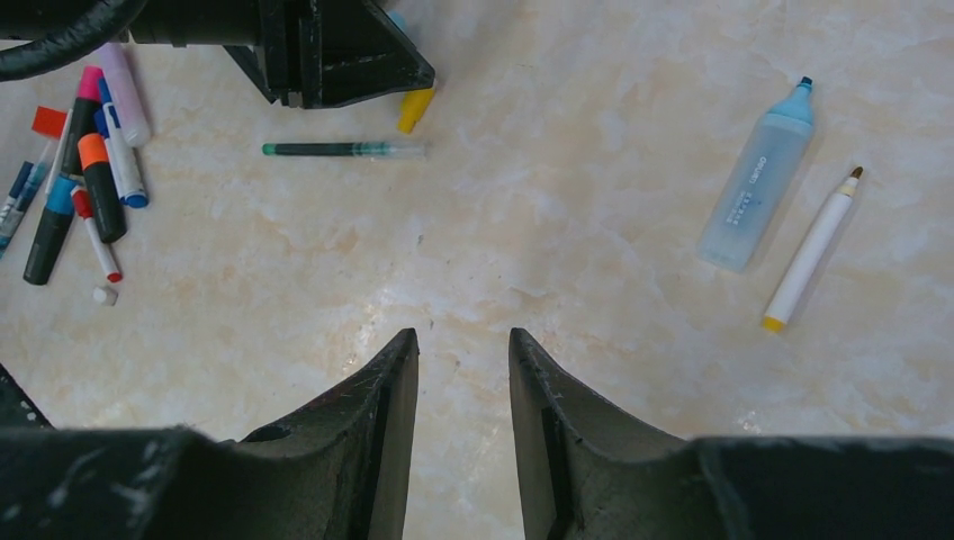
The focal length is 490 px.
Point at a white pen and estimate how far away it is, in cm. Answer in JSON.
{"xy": [836, 207], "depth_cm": 22.9}
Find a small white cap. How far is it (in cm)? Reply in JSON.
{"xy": [104, 295], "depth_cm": 41.7}
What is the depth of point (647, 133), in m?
0.274
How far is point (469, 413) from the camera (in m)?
0.288
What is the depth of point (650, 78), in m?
0.278
